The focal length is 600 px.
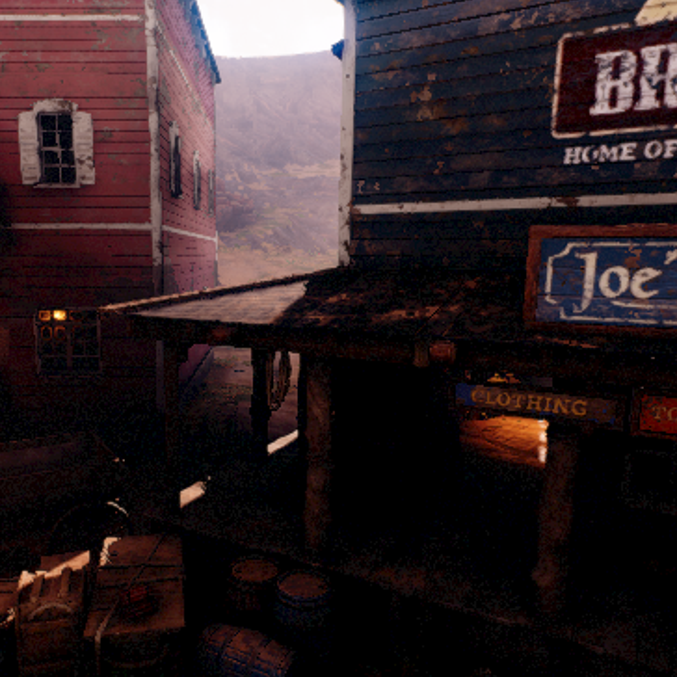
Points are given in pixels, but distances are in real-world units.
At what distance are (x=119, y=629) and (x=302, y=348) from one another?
3341mm

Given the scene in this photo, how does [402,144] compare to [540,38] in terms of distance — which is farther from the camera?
[402,144]

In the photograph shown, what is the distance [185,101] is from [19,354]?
26.0ft

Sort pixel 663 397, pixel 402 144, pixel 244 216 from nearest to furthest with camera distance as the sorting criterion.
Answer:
pixel 663 397, pixel 402 144, pixel 244 216

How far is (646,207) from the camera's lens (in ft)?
22.3

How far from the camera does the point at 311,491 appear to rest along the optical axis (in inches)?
264

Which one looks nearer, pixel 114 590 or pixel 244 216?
pixel 114 590

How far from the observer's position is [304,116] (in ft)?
213

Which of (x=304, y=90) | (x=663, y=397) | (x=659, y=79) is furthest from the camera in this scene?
(x=304, y=90)

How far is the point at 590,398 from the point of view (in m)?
5.35

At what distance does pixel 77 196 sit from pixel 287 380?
780 centimetres

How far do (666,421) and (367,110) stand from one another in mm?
5065

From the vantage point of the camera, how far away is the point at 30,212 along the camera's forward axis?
1172 centimetres

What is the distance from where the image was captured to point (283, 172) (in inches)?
2245

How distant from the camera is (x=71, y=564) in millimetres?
6936

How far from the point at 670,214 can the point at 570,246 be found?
84.6 inches

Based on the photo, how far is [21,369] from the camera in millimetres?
12134

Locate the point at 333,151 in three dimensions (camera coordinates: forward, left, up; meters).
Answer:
(62.94, 0.99, 19.34)

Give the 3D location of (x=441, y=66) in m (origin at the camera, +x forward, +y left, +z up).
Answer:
(7.45, -1.16, 3.25)

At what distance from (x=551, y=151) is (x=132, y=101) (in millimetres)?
8392

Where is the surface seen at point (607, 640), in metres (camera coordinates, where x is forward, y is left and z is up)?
(5.66, -2.39, -2.76)

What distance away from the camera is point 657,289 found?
505 cm

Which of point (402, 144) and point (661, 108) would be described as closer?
point (661, 108)
